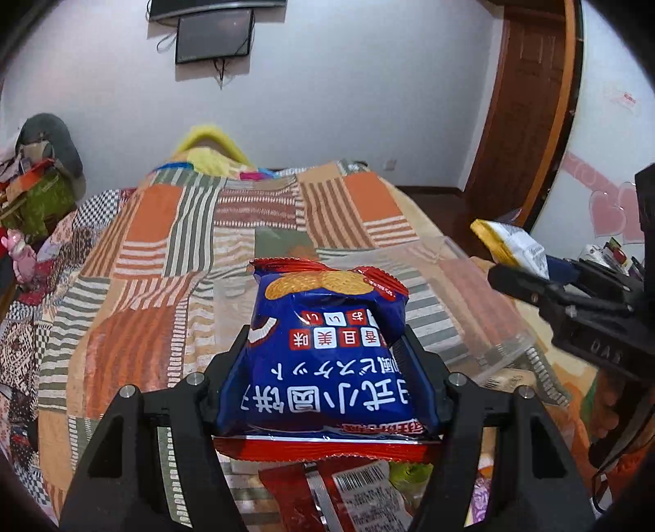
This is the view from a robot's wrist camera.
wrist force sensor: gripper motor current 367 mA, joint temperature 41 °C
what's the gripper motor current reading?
the gripper motor current is 367 mA.

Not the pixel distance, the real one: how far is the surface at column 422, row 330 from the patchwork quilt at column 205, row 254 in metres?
roughly 0.388 m

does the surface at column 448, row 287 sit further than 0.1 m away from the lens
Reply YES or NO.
YES

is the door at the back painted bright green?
no, the door is brown, not bright green.

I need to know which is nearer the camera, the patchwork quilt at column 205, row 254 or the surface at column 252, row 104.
the patchwork quilt at column 205, row 254

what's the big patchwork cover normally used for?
it's normally used to cover a bed and keep people warm.

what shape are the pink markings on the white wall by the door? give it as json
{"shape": "heart"}

